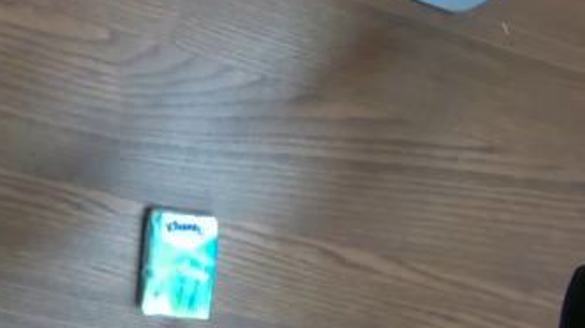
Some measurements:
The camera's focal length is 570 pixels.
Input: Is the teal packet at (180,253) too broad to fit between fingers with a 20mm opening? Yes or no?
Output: Yes
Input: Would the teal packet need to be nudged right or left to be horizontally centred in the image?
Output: Right
